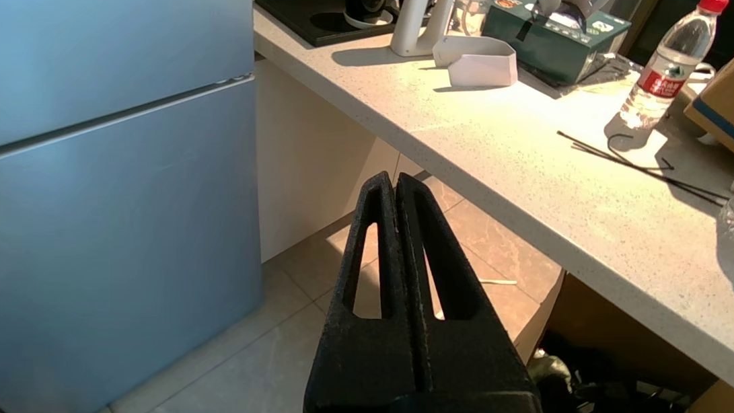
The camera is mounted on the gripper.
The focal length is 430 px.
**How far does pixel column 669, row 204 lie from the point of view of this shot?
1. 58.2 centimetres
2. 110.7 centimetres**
1

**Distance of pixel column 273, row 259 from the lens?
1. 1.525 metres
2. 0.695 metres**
1

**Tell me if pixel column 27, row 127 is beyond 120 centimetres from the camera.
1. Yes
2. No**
2

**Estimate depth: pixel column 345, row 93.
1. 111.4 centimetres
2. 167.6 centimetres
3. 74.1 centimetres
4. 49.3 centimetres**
3

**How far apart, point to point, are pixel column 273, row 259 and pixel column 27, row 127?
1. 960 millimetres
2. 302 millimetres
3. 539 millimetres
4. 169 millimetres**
1

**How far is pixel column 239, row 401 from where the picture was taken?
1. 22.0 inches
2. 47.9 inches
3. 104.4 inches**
2

